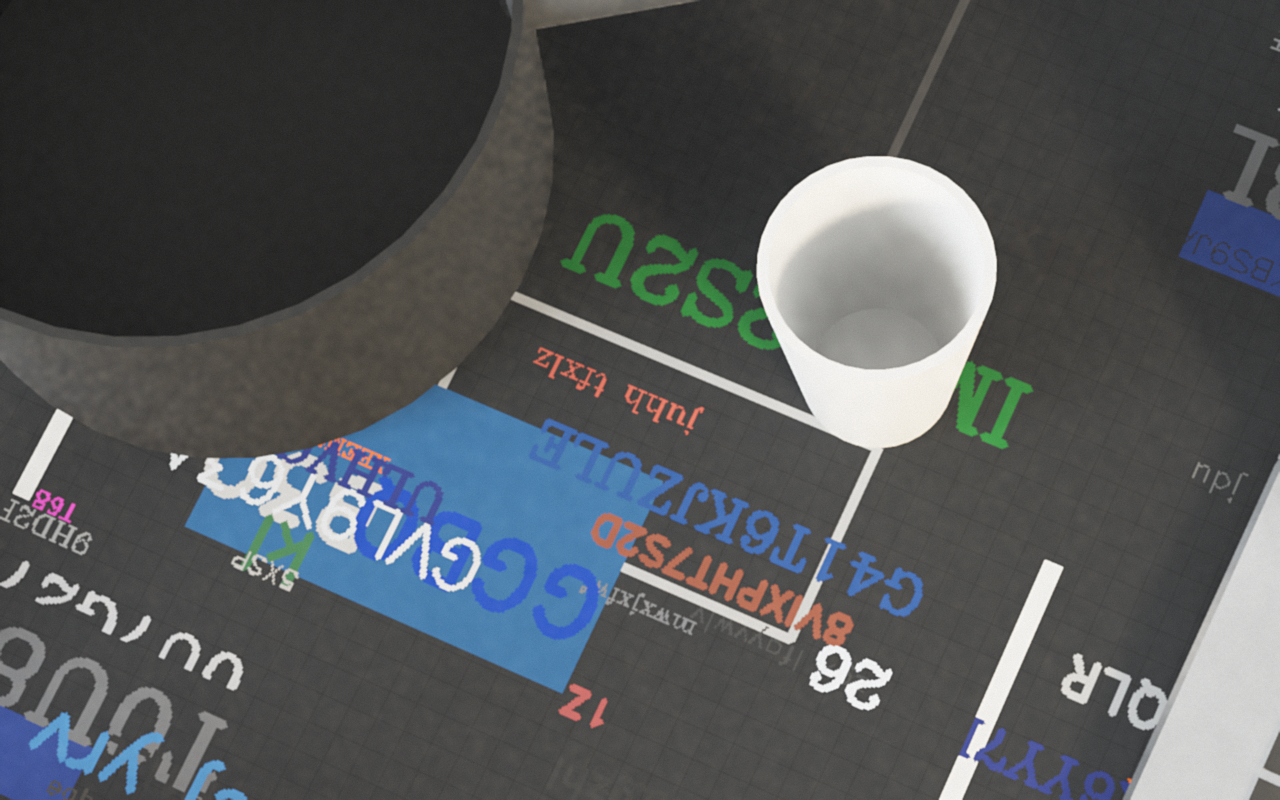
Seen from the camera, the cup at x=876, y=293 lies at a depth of 979 millimeters.
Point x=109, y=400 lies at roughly 944 millimeters from the camera.
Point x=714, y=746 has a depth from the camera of 956 millimeters.
